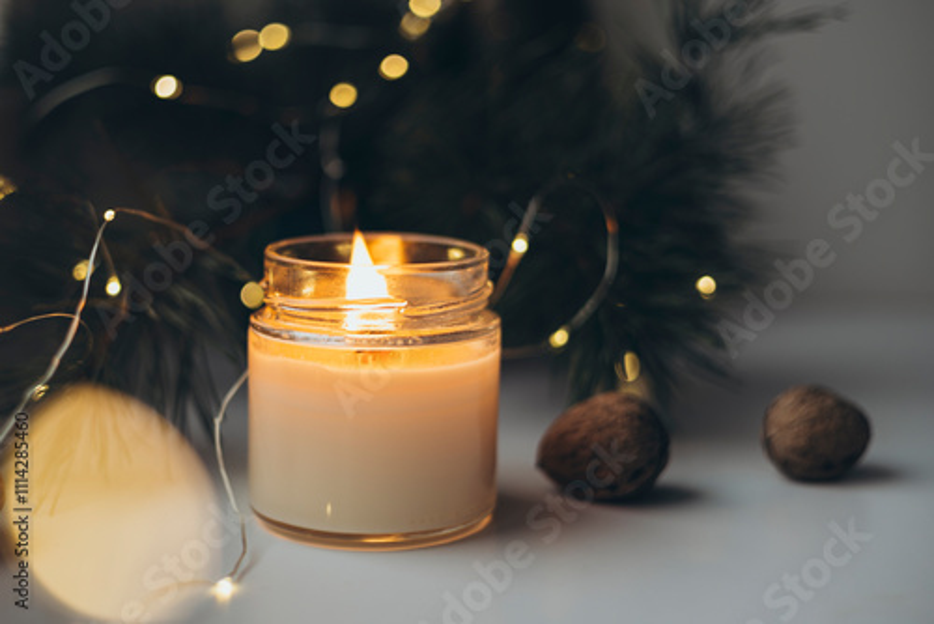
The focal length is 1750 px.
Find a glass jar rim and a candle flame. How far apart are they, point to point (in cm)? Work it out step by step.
Glass jar rim: at (368, 236), depth ~ 51.8 cm
Candle flame: at (365, 273), depth ~ 47.3 cm
Difference in the image plane ~ 1.2 cm
Depth difference = 51.8 - 47.3 = 4.5 cm
Total distance = sqrt(difference in the image plane**2 + depth difference**2) = sqrt(1.2**2 + 4.5**2) = 4.7 cm
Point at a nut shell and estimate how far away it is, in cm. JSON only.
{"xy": [606, 447], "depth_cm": 50.3}
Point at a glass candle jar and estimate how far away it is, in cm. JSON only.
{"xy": [372, 391], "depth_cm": 46.6}
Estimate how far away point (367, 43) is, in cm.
64.5
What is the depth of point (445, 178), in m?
0.613
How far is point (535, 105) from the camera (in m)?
0.615
